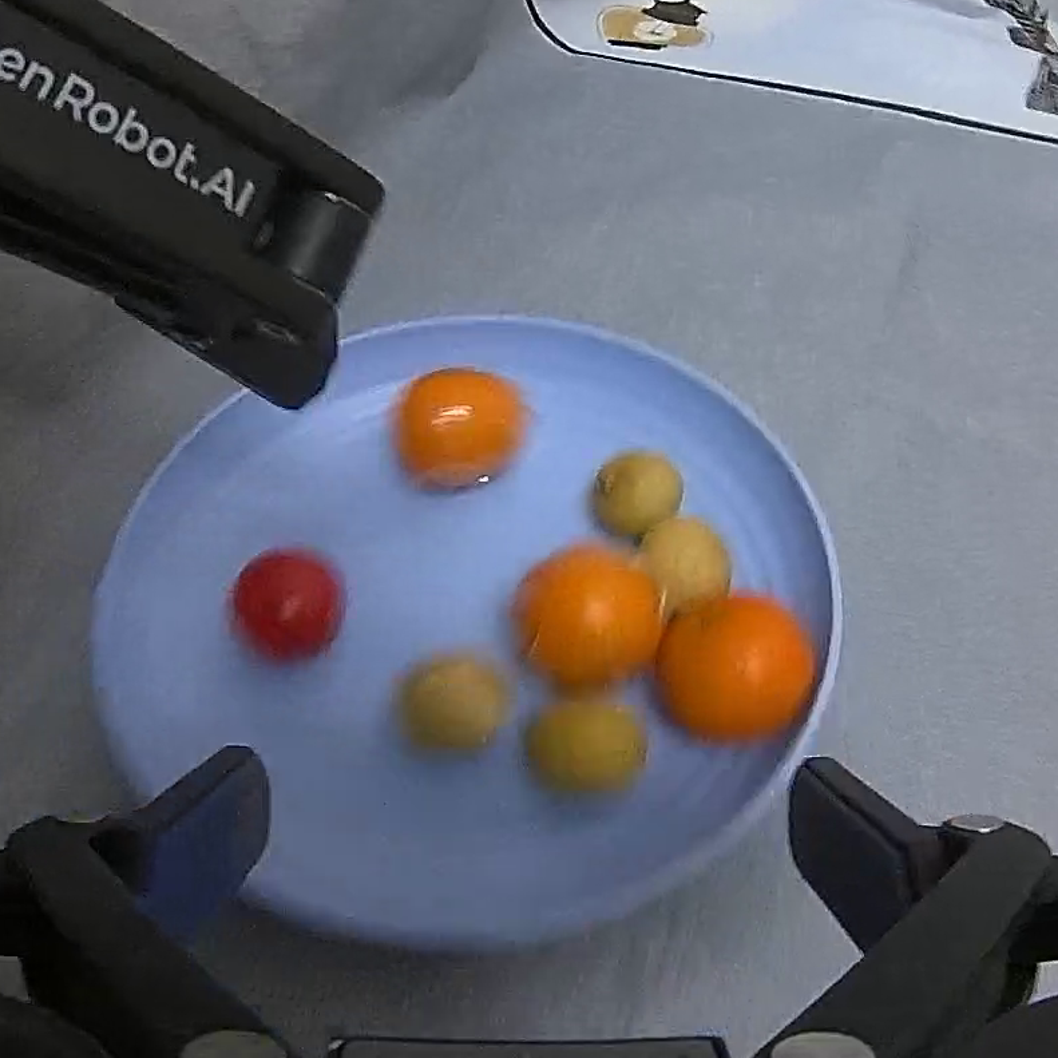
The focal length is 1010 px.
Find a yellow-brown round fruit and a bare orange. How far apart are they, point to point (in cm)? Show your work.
Yellow-brown round fruit: at (579, 743), depth ≈ 22.8 cm
Bare orange: at (587, 603), depth ≈ 23.6 cm
Difference in the image plane ≈ 3.2 cm
Depth difference = 23.6 - 22.8 = 0.8 cm
Total distance = sqrt(difference in the image plane^2 + depth difference^2) = sqrt(3.2^2 + 0.8^2) = 3.3 cm
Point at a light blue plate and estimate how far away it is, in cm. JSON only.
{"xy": [393, 845], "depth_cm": 22.8}
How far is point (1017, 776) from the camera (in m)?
0.235
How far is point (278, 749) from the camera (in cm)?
24.6
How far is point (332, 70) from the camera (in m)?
0.354
